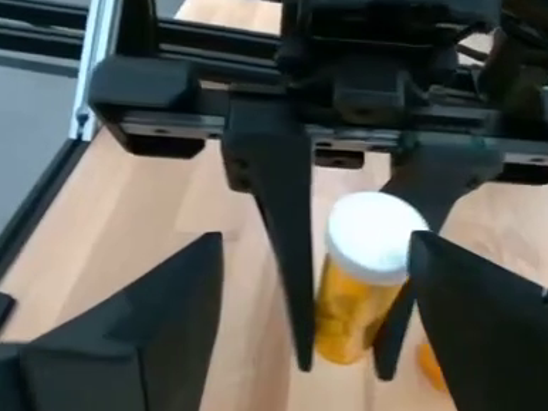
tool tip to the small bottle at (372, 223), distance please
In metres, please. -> Approximately 0.022 metres.
